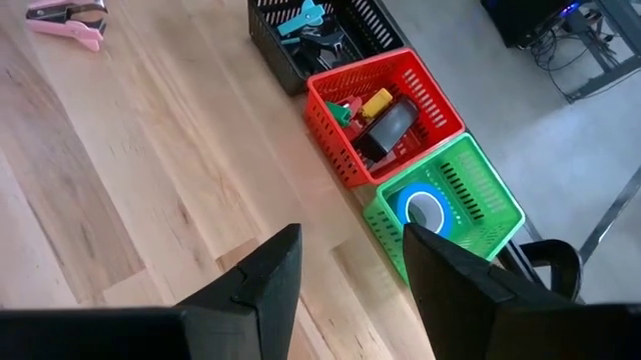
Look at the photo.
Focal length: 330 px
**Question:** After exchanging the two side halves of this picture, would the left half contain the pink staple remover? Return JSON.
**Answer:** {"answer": "no"}

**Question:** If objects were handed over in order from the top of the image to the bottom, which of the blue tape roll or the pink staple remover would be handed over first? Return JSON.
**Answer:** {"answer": "the pink staple remover"}

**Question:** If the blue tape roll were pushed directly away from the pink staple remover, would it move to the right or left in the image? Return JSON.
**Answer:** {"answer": "right"}

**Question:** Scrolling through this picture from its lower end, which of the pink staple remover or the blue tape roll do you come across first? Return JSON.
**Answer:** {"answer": "the blue tape roll"}

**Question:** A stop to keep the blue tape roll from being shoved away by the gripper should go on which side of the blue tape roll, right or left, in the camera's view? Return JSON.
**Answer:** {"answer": "right"}

